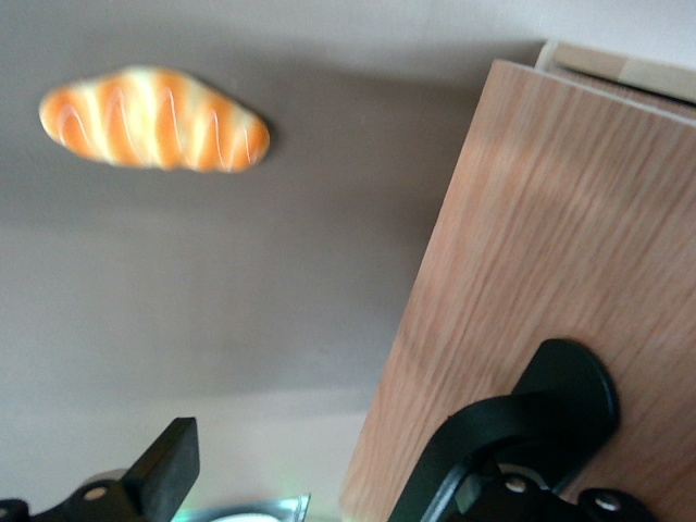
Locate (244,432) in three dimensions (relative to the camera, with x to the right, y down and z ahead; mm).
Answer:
(-129, 197, 503)

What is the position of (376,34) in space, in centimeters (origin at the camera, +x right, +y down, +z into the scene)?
(1.8, -16.4, 29.4)

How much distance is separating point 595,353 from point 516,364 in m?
0.030

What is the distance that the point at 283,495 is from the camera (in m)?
0.605

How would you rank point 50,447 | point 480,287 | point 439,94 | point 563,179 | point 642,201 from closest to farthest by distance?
point 642,201 → point 563,179 → point 480,287 → point 439,94 → point 50,447

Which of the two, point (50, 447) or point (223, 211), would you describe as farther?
point (50, 447)

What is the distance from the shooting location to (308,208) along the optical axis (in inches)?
14.09

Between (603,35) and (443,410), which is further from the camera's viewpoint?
(603,35)

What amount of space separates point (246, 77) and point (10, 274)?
24.0 centimetres

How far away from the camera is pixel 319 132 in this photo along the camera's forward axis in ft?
1.062

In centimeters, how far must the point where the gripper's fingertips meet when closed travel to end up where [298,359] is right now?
29.9

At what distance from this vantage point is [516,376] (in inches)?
5.88

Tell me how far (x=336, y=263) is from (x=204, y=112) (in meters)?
0.179

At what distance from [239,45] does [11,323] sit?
0.969ft

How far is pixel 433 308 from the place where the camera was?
19.5 cm

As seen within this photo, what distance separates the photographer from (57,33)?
252 millimetres

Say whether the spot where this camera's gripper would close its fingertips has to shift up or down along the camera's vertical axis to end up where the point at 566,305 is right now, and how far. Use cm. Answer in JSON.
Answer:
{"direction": "up", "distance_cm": 4.0}

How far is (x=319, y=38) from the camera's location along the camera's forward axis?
0.287m

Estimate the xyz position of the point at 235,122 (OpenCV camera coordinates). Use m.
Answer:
(-0.077, -0.097, 0.281)

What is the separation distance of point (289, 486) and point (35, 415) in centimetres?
33.3

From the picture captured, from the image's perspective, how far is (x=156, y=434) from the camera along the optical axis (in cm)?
46.8

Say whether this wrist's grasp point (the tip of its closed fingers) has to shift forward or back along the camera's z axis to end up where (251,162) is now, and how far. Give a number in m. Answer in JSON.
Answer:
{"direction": "forward", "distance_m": 0.139}

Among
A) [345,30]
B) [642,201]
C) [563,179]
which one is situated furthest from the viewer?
[345,30]

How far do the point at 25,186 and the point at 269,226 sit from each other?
17.3 cm

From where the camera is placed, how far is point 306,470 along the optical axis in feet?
1.904

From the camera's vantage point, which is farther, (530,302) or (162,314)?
(162,314)

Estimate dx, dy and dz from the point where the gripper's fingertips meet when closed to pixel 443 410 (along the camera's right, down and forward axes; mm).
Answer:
(52, 10, 19)
